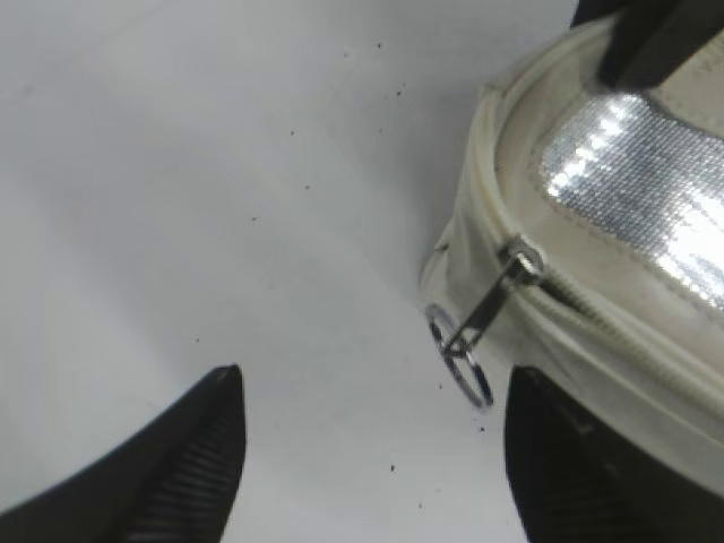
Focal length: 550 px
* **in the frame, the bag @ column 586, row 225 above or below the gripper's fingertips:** Above.
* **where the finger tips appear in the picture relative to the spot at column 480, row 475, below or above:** Above.
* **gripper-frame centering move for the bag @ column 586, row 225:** 5 centimetres to the right, 3 centimetres up.
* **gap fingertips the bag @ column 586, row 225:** 7 centimetres.
